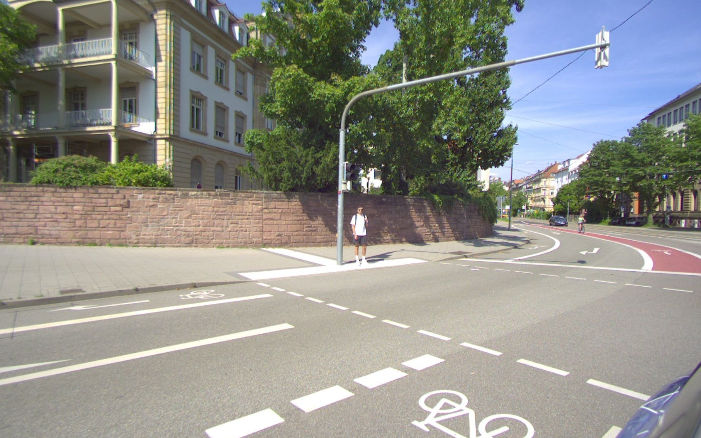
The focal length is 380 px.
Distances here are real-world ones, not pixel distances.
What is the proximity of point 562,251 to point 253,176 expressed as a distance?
1478 centimetres

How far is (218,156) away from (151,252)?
20236 millimetres

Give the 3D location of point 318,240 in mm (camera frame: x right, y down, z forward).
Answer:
(-1436, 909, 16962)

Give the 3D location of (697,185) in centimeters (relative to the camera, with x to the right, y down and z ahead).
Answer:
(4739, -437, 5303)

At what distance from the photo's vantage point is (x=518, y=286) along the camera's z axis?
28.3 ft

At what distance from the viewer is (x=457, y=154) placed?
33998 mm

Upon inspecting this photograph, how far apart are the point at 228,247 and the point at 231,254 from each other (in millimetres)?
2026

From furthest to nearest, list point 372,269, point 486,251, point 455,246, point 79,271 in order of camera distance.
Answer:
1. point 455,246
2. point 486,251
3. point 372,269
4. point 79,271

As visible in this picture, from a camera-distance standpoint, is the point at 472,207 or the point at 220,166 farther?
the point at 220,166

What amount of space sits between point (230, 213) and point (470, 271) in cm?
956

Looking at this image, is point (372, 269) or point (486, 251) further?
point (486, 251)

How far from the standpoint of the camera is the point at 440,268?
38.4 feet

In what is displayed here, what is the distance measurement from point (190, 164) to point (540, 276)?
25844mm

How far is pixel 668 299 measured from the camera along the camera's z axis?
24.0 feet

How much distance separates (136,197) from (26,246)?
392 cm

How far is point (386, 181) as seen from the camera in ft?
66.0

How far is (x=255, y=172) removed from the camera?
15.9 meters

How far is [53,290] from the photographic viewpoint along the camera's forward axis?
7.18 metres

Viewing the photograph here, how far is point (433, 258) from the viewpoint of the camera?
1428 centimetres

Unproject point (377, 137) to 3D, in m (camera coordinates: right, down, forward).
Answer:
(1.13, -3.33, 16.36)

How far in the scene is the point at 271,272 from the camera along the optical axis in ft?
34.1

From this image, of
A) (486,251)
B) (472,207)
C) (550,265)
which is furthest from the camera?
(472,207)
